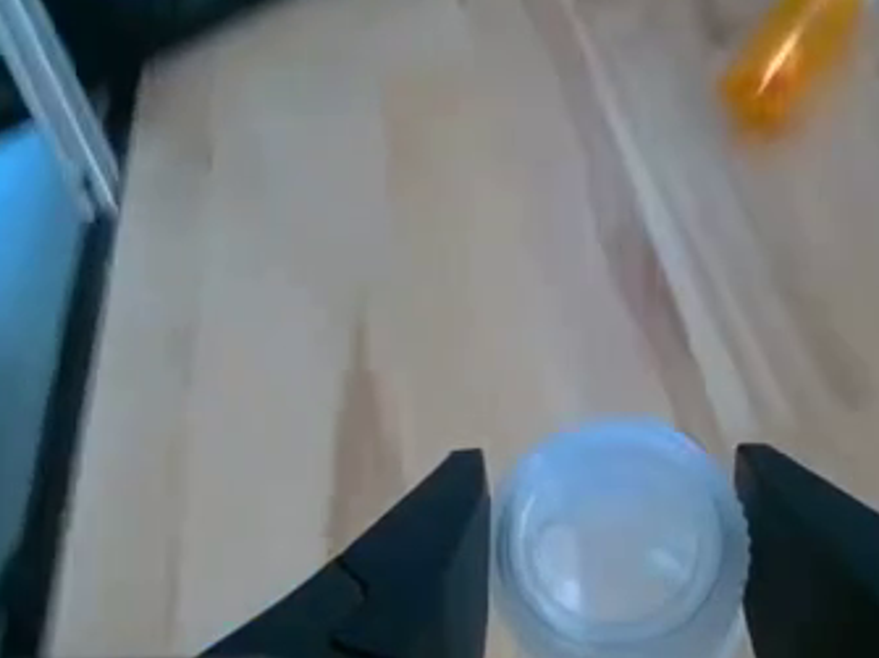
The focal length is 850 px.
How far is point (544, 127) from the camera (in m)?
0.314
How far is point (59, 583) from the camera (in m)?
0.282
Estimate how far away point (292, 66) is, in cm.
40.3
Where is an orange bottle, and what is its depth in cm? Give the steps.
Pixel: (801, 27)
Endpoints: (767, 13), (842, 66)
Apparent span = √((842 − 767)² + (66 − 13)²) = 92 px
Real span ≈ 3.0 cm
Distance from the camera = focal length × real span ÷ apparent span = 850 × 3.0 ÷ 92 = 27.7 cm
